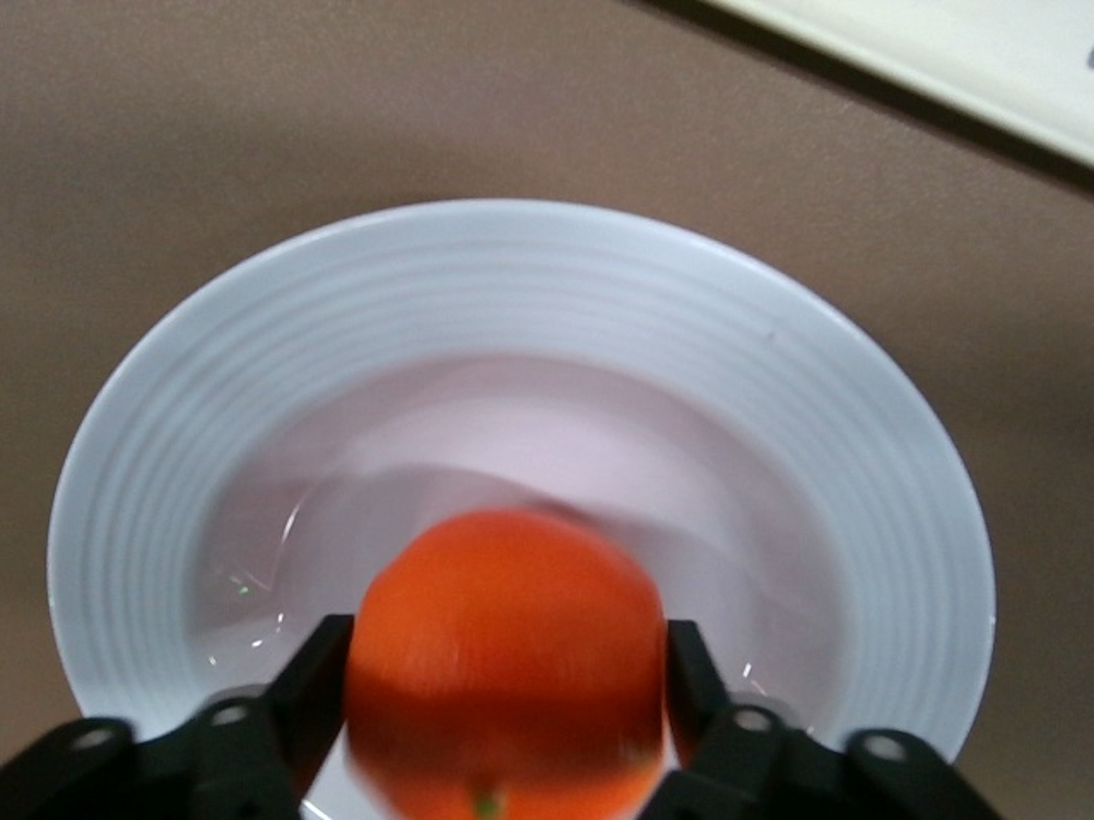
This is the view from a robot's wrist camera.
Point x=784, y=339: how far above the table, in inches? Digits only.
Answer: 0.8
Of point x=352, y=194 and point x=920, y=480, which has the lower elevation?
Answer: point x=352, y=194
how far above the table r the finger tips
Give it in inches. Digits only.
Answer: 0.8
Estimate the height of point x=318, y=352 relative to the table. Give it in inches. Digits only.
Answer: 0.8
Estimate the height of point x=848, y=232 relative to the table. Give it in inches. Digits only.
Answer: 0.0
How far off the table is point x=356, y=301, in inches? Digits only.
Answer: 0.9
